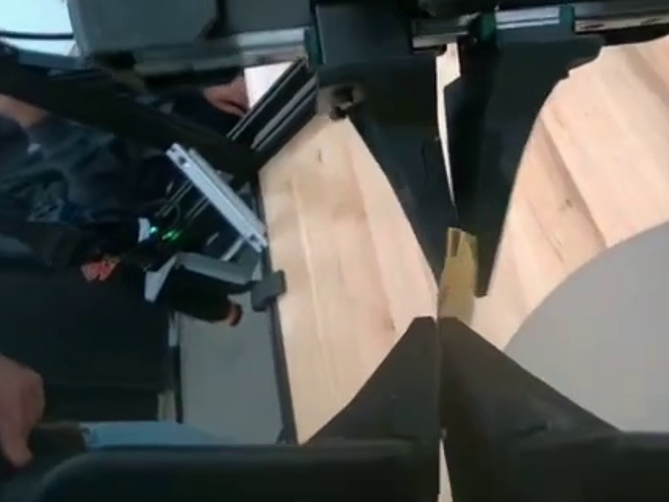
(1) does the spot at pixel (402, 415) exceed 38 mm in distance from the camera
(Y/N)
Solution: Y
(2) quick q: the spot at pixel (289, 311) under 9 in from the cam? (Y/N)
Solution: N
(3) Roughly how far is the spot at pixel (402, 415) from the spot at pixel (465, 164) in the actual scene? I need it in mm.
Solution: About 106 mm.
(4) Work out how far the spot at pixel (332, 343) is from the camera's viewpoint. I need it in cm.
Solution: The spot at pixel (332, 343) sits about 48.3 cm away.
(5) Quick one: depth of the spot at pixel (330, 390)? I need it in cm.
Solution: Estimated at 47.2 cm.
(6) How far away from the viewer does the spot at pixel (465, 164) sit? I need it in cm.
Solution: About 15.3 cm from the camera.
